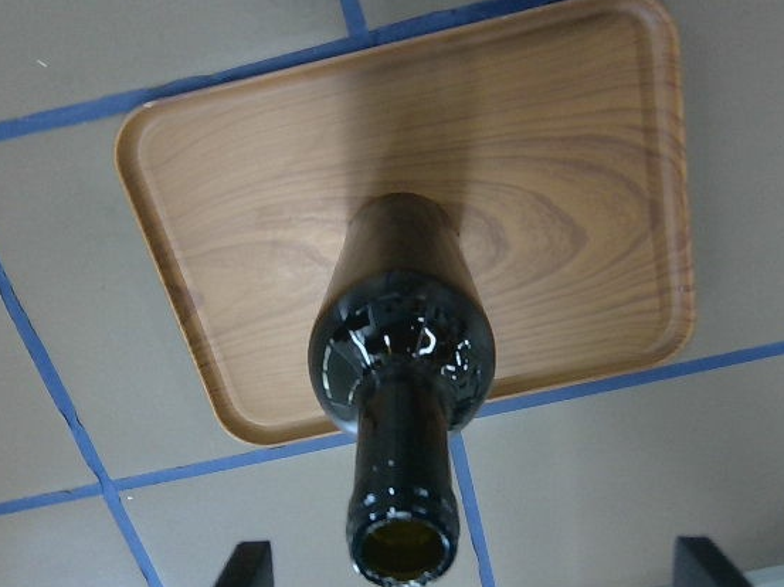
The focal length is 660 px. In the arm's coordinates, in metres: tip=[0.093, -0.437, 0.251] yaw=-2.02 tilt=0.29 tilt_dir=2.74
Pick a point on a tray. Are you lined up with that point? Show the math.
Tray: at (535, 119)
Spot straight below the gripper: (467, 544)
Gap right in the picture ≈ 0.058 m
Gap up in the picture ≈ 0.078 m
Picture right, in the arm's axes = (cos(yaw), sin(yaw)) = (cos(-2.02), sin(-2.02)) = (-0.434, -0.901)
Picture up, in the arm's axes = (-sin(yaw), cos(yaw)) = (0.901, -0.434)
Move = gap right × picture right + gap up × picture up = 0.058 × (-0.434, -0.901) + 0.078 × (0.901, -0.434) = (0.045, -0.086) m
Target = tip + move = (0.093, -0.437) + (0.045, -0.086) = (0.138, -0.523) m
Length of the move = √(0.045² + (-0.086)²) = 0.097 m
Lined up (within 0.02 m)? 0.097 ≥ 0.02, so no
